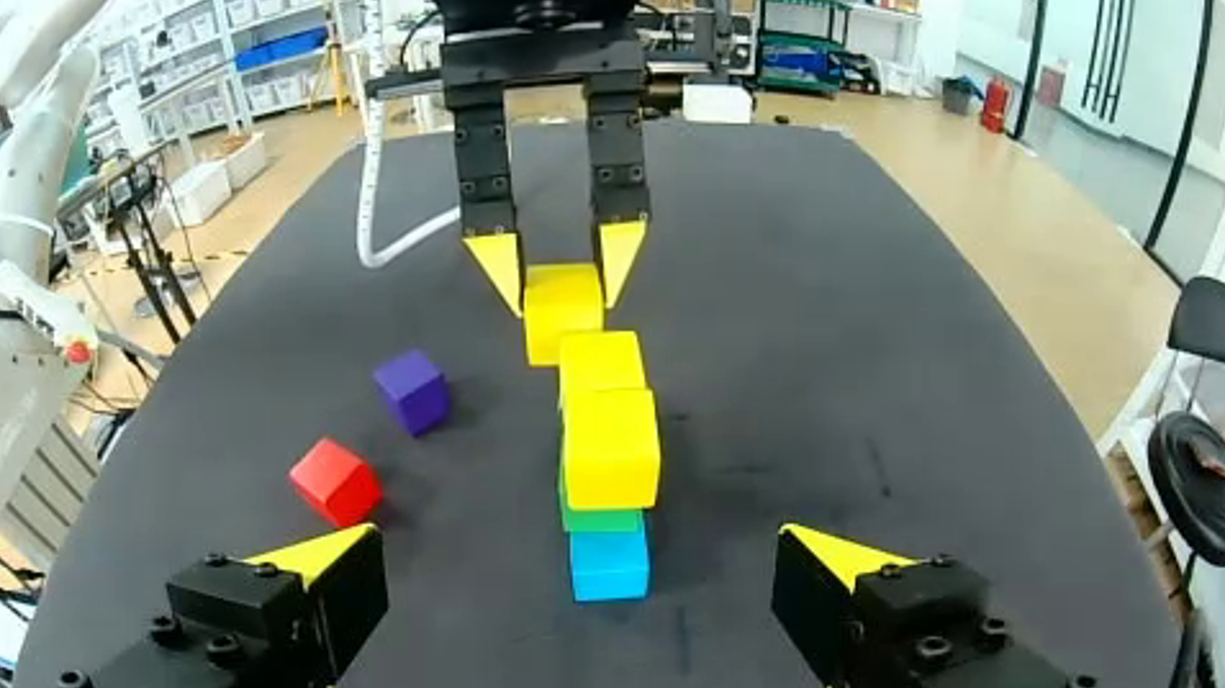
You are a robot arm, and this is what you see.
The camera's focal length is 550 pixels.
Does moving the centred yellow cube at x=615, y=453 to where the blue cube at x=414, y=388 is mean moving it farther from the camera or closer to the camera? farther
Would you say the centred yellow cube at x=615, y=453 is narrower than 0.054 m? yes
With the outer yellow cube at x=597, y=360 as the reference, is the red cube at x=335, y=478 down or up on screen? down
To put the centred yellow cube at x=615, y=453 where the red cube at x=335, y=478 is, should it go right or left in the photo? left
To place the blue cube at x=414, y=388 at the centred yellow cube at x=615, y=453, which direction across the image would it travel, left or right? right
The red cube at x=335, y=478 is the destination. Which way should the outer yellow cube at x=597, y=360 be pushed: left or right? left
